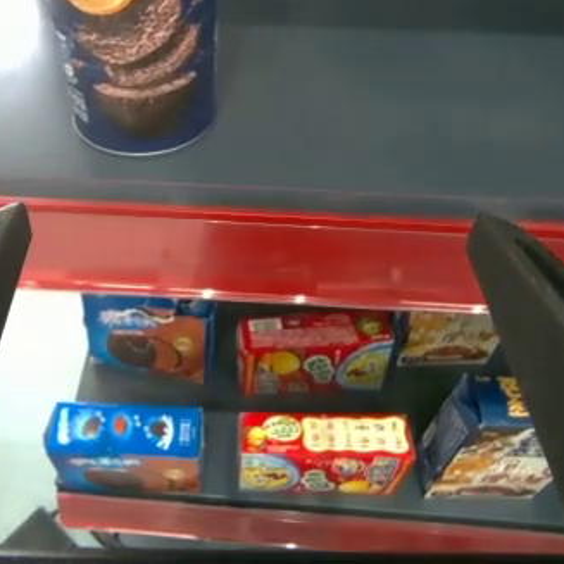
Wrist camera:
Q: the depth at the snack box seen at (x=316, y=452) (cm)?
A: 47.4
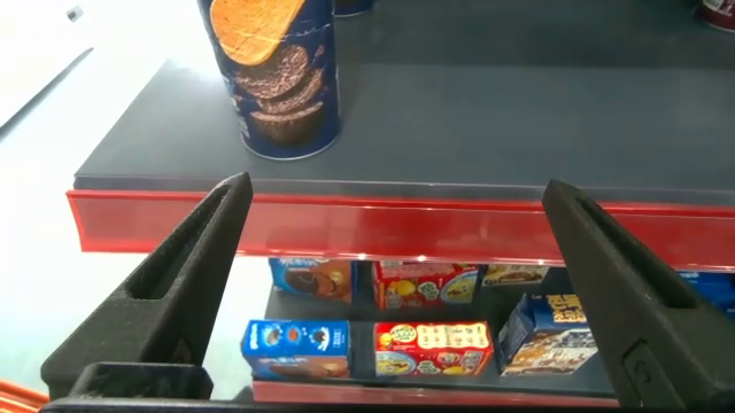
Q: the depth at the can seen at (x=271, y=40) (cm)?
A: 18.1
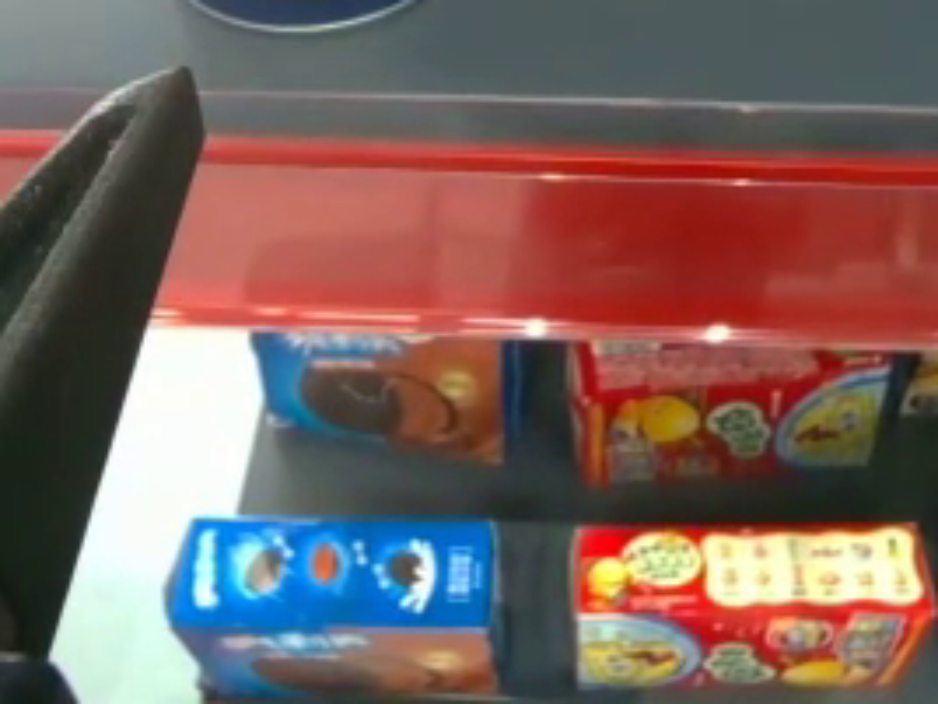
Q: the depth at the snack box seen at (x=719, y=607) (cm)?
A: 46.4
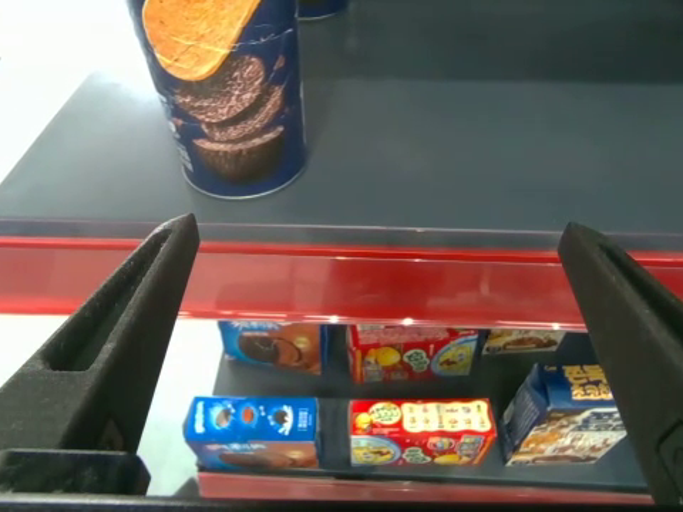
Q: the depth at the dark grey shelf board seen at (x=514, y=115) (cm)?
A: 27.2
